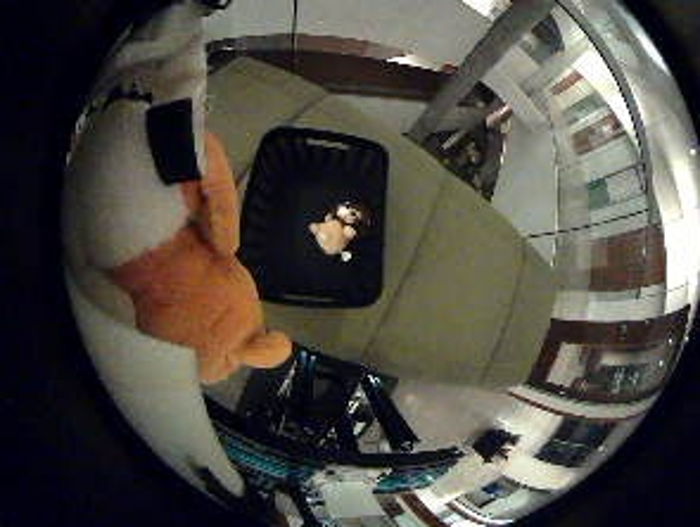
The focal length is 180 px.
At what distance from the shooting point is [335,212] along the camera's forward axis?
18.55 inches

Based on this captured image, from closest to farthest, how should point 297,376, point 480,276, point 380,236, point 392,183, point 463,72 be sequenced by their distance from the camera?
point 380,236, point 297,376, point 392,183, point 480,276, point 463,72

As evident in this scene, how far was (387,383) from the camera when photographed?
24.67 inches

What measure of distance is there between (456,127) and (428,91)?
1527 mm

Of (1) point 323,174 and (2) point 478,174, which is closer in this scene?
(1) point 323,174

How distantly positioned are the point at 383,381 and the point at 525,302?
0.753 metres

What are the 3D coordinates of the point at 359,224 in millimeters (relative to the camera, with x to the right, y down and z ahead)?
(22, -96, 433)

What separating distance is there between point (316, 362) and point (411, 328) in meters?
0.326

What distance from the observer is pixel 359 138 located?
1.131ft

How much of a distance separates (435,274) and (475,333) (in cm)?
31.6

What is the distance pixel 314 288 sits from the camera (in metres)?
0.490

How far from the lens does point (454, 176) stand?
0.551 metres

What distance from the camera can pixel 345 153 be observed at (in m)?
0.404

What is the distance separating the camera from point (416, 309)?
53.6cm

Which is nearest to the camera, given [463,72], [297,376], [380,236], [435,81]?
[380,236]

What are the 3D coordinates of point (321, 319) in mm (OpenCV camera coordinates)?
(-80, 154, 498)

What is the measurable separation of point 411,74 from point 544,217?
4926 mm

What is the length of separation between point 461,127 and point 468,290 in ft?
20.364

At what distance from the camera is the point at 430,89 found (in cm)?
308.0

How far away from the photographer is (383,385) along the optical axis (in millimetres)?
598

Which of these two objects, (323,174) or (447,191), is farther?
(447,191)

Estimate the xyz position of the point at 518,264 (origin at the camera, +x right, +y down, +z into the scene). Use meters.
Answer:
(0.767, 0.051, 0.605)
